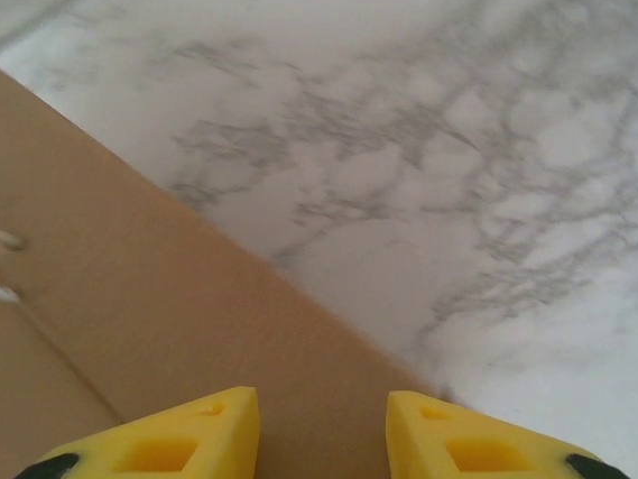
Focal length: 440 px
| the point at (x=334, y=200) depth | 0.23 meters |
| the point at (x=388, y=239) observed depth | 0.22 meters |
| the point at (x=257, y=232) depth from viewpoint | 0.25 meters |
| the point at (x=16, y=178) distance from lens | 0.15 meters |
